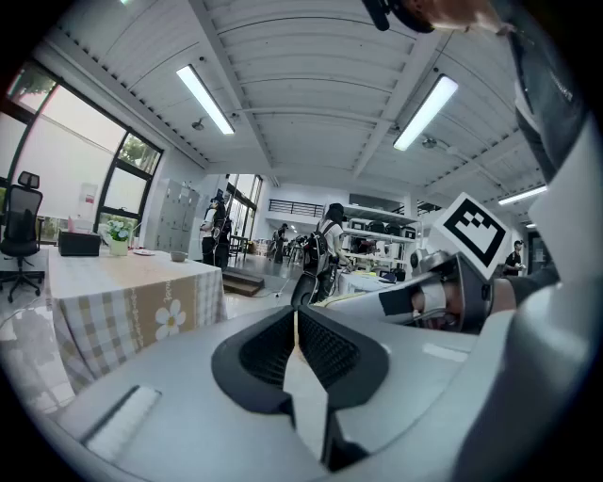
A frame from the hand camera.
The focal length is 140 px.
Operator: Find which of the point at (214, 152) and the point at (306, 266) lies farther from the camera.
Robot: point at (214, 152)
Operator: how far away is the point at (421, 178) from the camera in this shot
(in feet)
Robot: 8.2
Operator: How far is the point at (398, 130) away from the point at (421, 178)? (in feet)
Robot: 5.4
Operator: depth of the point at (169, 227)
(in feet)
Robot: 7.0
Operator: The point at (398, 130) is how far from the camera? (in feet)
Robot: 5.1
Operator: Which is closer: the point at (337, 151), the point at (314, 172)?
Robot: point at (337, 151)
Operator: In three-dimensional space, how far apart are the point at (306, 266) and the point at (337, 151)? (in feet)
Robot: 7.4
